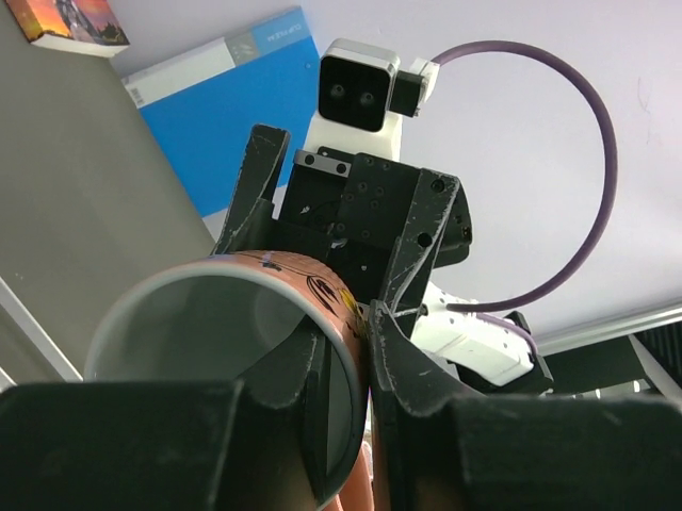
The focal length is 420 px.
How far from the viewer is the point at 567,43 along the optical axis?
0.623 m

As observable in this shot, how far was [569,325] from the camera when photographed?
0.823m

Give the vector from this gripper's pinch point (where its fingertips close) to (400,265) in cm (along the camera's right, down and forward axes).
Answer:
(2.5, -1.5, 5.2)

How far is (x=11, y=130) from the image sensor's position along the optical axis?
0.434 m

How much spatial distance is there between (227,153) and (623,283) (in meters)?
0.762

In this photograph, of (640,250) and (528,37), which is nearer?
(528,37)

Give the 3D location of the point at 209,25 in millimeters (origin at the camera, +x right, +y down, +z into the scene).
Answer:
(-213, -359, 639)

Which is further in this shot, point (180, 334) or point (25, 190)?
point (25, 190)

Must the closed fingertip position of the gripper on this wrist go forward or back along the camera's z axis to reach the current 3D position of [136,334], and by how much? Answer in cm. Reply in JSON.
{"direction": "back", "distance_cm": 2.1}

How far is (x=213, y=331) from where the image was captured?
0.164 metres

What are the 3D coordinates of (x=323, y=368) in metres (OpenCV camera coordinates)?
(-0.005, 0.027, 0.098)

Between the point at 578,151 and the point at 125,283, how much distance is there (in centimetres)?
71.4

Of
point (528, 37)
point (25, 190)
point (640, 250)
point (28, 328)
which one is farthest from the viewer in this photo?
point (640, 250)

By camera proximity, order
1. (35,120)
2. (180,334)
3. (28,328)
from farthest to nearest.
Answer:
(35,120)
(28,328)
(180,334)

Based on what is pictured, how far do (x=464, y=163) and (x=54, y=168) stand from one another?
58.6 centimetres

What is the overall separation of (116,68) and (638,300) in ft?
3.313

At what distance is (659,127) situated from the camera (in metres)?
0.662

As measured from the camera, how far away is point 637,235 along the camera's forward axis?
740 millimetres

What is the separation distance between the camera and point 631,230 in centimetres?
73.7

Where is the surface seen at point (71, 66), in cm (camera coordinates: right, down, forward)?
(-36.6, -25.3, 54.8)

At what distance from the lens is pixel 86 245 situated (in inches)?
18.83

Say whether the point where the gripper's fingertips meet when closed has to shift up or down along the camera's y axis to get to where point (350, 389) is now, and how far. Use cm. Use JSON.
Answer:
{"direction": "down", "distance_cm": 1.8}

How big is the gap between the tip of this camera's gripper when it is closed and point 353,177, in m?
0.110

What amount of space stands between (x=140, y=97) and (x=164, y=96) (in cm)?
3.9

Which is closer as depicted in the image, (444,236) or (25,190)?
(444,236)

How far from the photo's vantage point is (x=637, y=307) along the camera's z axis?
31.42 inches

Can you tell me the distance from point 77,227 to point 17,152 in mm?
93
